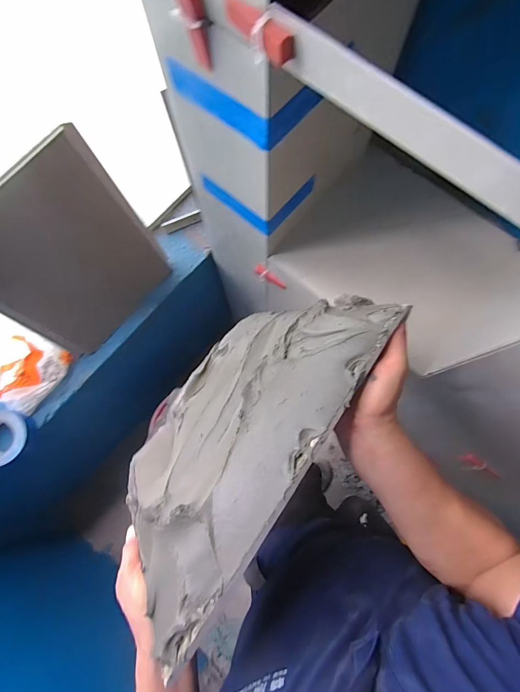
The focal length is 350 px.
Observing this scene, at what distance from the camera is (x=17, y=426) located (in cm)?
77.7

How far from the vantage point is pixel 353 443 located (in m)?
0.337

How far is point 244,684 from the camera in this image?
0.892 feet

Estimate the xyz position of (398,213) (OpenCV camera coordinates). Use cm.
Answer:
(26.7, -25.4, 68.3)

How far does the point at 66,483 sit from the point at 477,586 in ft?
3.444

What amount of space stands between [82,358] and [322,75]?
0.765 m

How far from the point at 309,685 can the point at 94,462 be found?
1.005 meters

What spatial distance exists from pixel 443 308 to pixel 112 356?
0.762 m

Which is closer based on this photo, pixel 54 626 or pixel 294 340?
pixel 294 340

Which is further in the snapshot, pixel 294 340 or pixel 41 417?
pixel 41 417

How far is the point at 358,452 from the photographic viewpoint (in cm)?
33.7

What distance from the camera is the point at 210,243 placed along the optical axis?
2.918ft

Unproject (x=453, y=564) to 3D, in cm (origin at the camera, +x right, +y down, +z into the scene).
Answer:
(19.6, 22.2, 34.7)

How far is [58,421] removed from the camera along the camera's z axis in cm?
89.3

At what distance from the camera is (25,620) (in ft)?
2.949

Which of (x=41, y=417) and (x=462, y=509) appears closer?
(x=462, y=509)

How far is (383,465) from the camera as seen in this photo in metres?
0.332

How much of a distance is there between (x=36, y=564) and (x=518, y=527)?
1214 mm

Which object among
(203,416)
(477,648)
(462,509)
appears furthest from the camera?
(203,416)

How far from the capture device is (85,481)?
3.535 feet

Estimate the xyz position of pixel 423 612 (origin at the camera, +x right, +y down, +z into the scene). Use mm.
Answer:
(134, 217, 278)

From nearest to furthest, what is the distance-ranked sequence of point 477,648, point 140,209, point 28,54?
point 477,648 < point 28,54 < point 140,209

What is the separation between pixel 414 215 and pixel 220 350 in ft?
1.492
